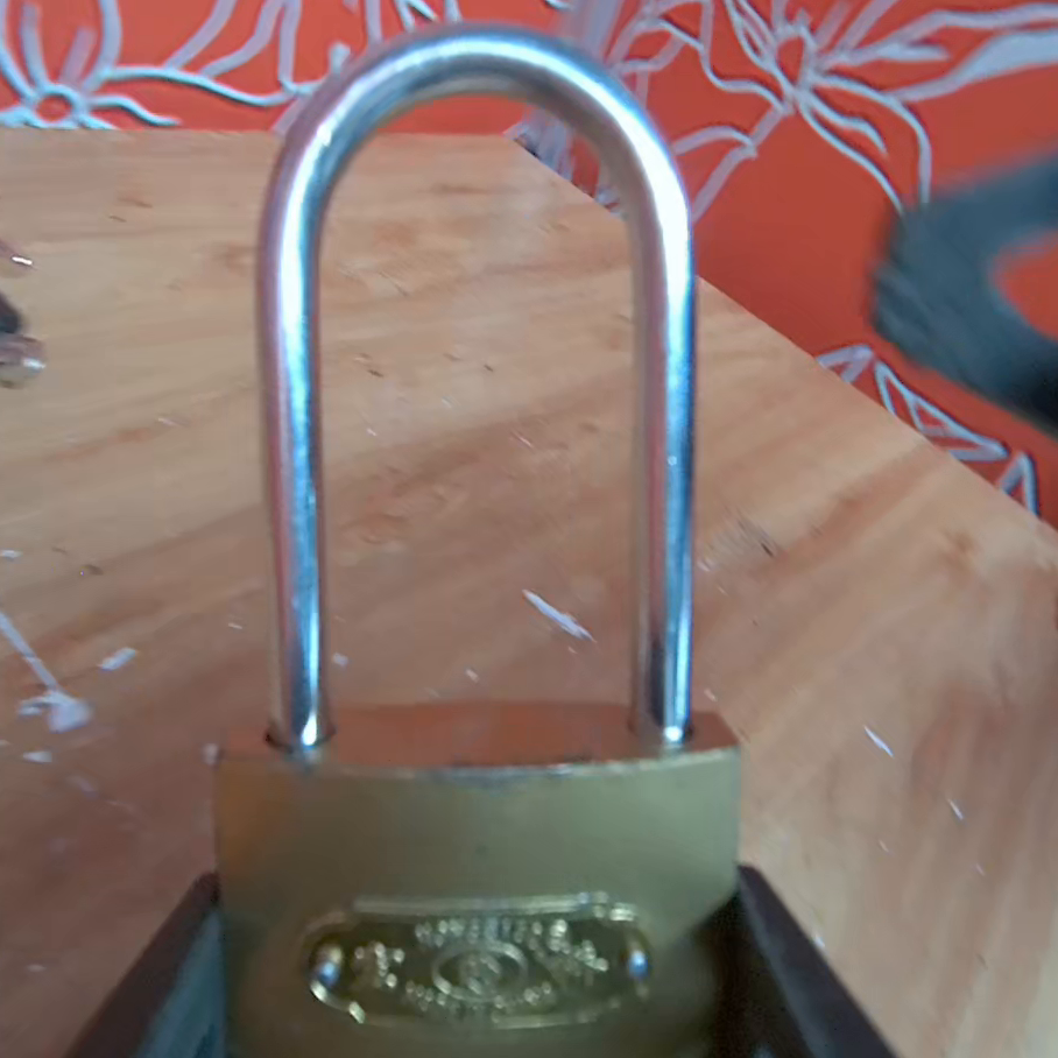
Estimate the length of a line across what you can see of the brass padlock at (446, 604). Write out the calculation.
Actual size ≈ 4.5 cm
Opposite edges: (273, 604), (691, 604)
Size in the image = 691 − 273 = 418 px
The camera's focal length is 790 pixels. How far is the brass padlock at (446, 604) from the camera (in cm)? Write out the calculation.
Distance from the camera = focal length × actual size ÷ size in the image = 790 × 4.5 ÷ 418 = 8.5 cm
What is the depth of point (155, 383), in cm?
33.7
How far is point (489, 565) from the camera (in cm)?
32.1
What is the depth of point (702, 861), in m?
0.083
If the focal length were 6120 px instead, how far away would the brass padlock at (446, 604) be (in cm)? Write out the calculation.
Distance from the camera = focal length × actual size ÷ size in the image = 6120 × 4.5 ÷ 418 = 65.9 cm
